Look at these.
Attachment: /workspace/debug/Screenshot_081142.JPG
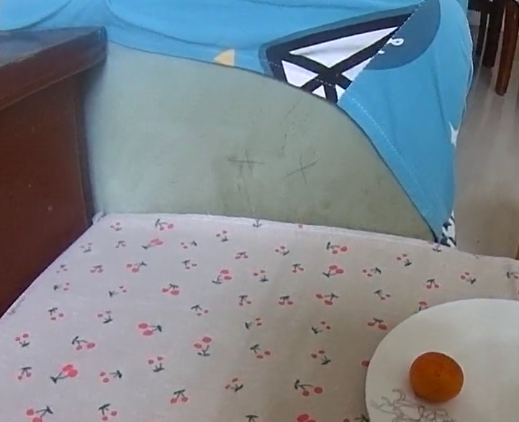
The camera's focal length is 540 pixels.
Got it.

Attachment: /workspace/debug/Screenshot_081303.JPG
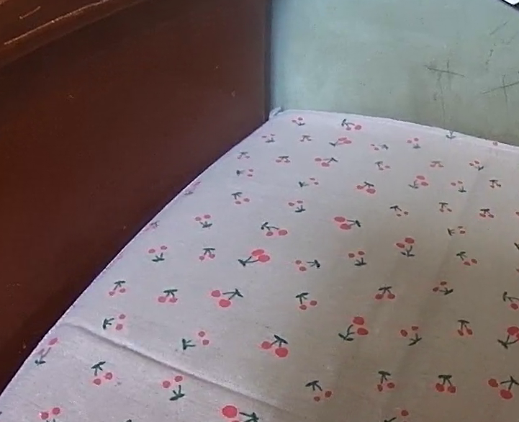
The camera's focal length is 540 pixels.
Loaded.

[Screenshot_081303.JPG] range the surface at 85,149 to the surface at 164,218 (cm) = 7.9
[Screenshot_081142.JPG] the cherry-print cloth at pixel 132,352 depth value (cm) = 33.3
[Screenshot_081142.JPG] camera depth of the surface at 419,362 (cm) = 28.9
